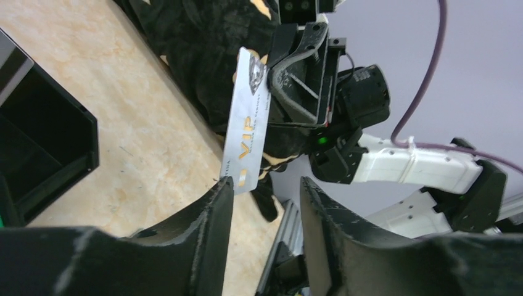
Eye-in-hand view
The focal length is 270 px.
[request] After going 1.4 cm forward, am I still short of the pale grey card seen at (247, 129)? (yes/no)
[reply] yes
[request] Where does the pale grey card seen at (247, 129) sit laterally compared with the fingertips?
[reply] left by 1.1 cm
